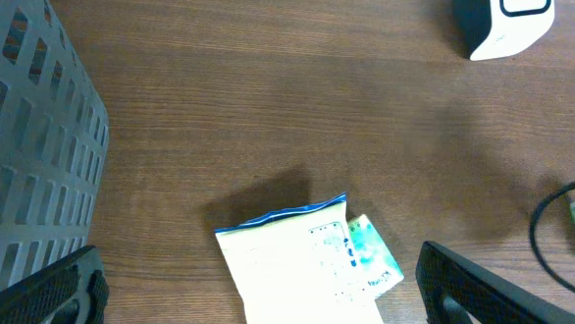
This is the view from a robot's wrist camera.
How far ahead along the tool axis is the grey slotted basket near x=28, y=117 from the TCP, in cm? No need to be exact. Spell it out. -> ten centimetres
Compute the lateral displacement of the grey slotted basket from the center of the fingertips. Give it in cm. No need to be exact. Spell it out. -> fourteen centimetres to the left
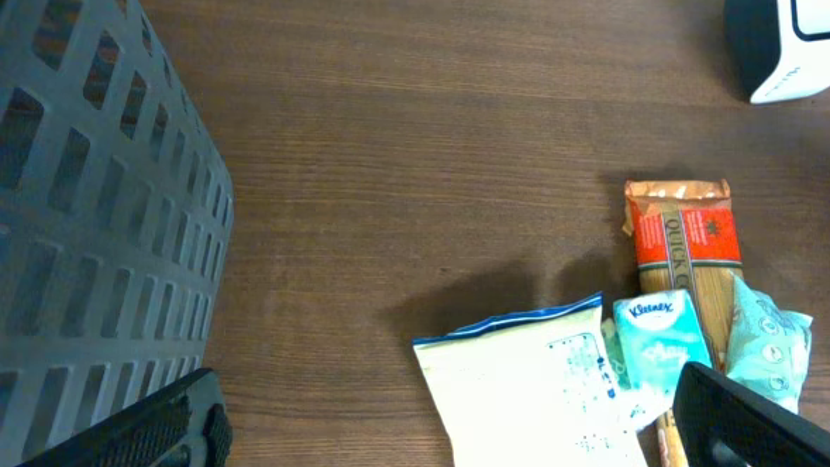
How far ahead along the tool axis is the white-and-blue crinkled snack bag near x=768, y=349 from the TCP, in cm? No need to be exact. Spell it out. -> seventeen centimetres
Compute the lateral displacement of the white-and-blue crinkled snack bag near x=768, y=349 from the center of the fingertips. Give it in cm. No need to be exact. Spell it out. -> twenty-two centimetres to the right
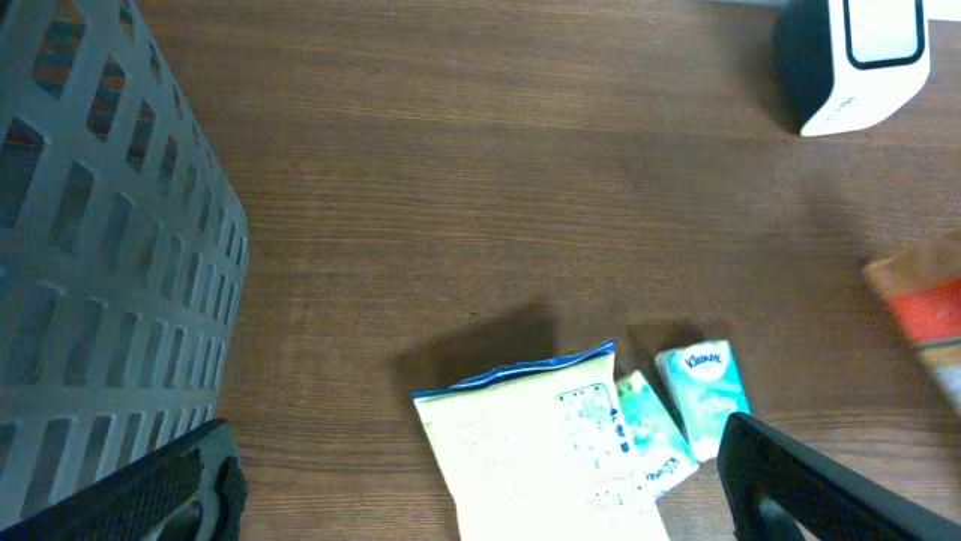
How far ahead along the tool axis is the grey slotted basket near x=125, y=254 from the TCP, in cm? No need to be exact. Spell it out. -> ten centimetres
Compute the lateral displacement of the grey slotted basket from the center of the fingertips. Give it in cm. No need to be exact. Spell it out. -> fourteen centimetres to the left
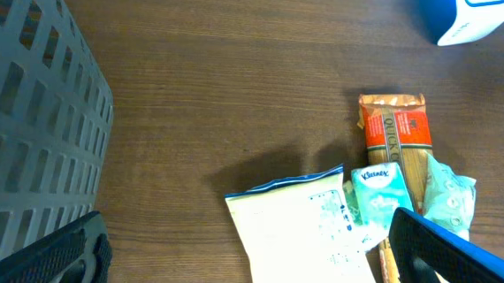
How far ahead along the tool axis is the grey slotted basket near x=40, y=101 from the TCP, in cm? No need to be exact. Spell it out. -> ten centimetres
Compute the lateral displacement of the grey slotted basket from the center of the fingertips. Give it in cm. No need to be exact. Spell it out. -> fourteen centimetres to the left
